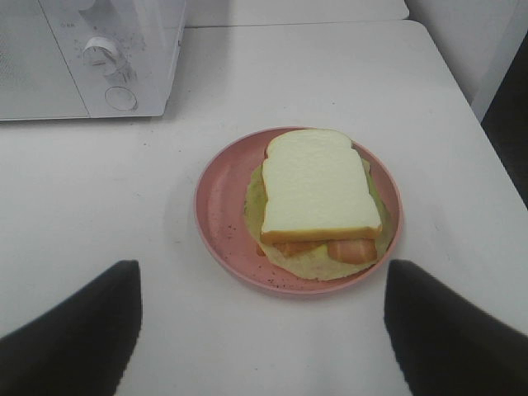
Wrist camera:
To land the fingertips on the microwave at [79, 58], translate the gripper 8 in to the left, 1 in up and 15 in forward.
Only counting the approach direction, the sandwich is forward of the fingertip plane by 9 in.
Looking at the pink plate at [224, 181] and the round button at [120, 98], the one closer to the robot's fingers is the pink plate.
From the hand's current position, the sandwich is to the right.
